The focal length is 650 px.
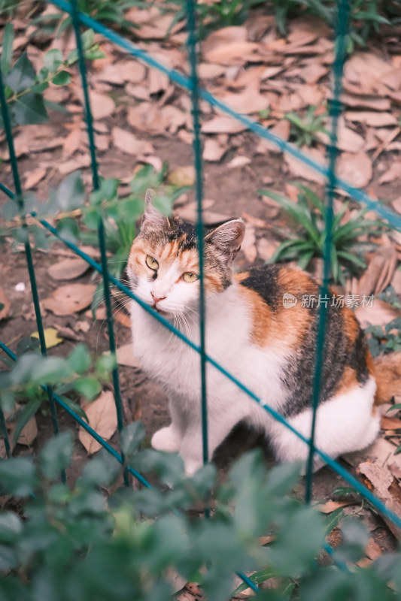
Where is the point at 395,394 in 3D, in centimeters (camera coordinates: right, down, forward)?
(80, 38, 266)

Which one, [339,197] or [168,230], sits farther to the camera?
[339,197]

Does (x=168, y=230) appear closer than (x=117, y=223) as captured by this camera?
Yes

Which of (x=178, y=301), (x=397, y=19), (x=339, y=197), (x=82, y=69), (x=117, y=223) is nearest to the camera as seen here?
(x=82, y=69)

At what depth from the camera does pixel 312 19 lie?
4320 mm

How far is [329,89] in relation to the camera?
13.3 feet

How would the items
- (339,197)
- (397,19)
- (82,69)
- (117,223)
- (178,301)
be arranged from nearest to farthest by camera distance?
1. (82,69)
2. (178,301)
3. (117,223)
4. (339,197)
5. (397,19)

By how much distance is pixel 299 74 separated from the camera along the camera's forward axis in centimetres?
414

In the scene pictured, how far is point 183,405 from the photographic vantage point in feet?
7.78

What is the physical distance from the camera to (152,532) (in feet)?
2.94

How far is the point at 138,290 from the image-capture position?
220cm

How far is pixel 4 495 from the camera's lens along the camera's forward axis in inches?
81.1

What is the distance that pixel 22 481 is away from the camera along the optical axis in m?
1.05

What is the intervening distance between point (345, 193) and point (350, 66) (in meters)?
1.05

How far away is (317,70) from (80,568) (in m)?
3.86

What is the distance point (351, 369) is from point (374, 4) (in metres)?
2.75

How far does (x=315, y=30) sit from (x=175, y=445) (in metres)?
3.03

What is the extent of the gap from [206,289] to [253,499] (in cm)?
130

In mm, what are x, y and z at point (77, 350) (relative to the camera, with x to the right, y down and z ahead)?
(-198, 80, 1046)

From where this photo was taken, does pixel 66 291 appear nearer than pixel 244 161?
Yes

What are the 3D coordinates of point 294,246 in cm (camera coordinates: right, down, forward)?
(47, -27, 323)

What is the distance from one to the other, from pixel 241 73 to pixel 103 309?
6.56 feet

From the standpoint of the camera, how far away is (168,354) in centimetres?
222
